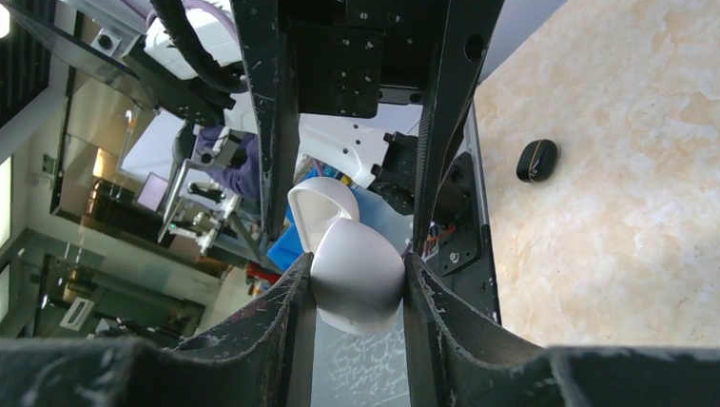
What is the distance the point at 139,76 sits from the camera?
42.6cm

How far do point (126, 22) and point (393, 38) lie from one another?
0.76m

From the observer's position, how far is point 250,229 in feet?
11.48

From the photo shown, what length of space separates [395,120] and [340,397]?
0.53m

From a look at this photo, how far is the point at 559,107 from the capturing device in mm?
502

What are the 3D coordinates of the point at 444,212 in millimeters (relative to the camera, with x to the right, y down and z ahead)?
(117, 12, 564)

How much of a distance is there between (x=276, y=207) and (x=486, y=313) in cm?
36.3

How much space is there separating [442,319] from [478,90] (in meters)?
0.68

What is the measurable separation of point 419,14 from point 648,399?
16.5cm

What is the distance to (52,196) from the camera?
15.183 feet

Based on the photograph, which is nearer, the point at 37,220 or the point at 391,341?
the point at 391,341

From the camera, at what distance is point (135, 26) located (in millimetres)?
751

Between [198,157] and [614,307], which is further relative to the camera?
[198,157]

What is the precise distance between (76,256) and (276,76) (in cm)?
572.7

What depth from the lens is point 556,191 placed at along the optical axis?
1.466 ft

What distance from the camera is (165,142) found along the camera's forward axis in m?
3.40

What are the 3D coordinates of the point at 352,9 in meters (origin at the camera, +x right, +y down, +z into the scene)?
(-0.003, -0.080, 0.168)

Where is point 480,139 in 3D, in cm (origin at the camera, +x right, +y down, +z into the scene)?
(18.7, -9.9, 62.9)

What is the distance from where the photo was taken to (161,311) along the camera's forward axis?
497.3 cm

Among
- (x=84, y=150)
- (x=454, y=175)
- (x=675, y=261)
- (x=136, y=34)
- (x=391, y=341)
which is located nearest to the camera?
(x=675, y=261)

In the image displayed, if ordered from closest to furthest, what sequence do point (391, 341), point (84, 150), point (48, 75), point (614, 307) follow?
point (614, 307), point (391, 341), point (48, 75), point (84, 150)

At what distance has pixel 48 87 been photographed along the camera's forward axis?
4.28 meters
